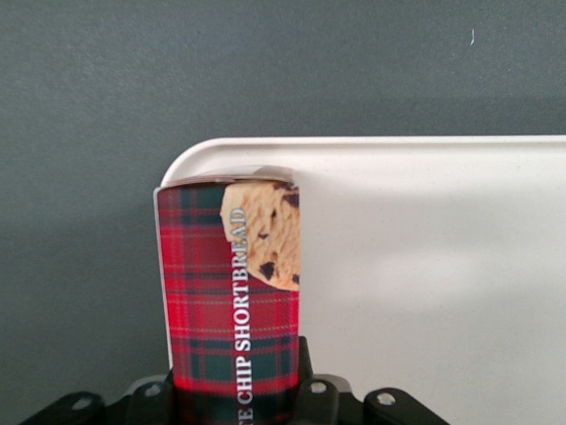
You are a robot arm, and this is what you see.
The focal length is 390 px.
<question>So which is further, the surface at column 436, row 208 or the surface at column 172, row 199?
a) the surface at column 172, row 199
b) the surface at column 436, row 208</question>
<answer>b</answer>
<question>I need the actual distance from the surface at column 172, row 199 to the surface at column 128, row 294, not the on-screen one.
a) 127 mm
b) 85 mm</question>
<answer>a</answer>
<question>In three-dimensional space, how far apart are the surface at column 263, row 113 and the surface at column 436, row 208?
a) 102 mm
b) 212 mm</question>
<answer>a</answer>
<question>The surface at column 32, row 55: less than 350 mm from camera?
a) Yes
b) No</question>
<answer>a</answer>
